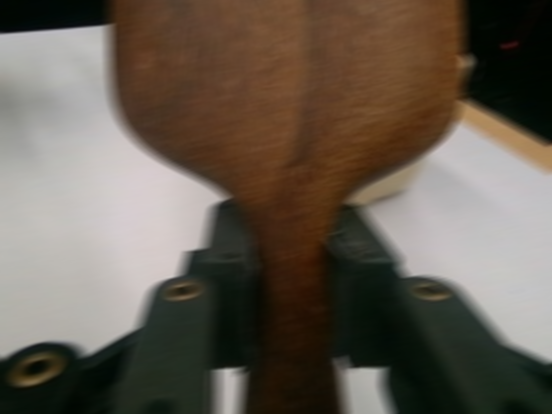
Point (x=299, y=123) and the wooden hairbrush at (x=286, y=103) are 0.5 cm apart.
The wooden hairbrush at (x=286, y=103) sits 8.2 cm from the camera.
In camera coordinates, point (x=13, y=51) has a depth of 40.4 cm.
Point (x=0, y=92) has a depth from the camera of 34.7 cm.
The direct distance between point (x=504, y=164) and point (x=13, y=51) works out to 51.9 cm.
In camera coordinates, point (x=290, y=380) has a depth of 8.0 cm.
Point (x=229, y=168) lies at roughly 8.5 cm from the camera.
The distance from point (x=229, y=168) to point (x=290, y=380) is 4.6 cm.
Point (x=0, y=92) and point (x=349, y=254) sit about 40.2 cm from each other.
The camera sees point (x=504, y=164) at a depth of 38.3 cm.
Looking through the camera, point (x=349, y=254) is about 7.7 cm away.
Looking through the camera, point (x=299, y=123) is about 8.3 cm away.
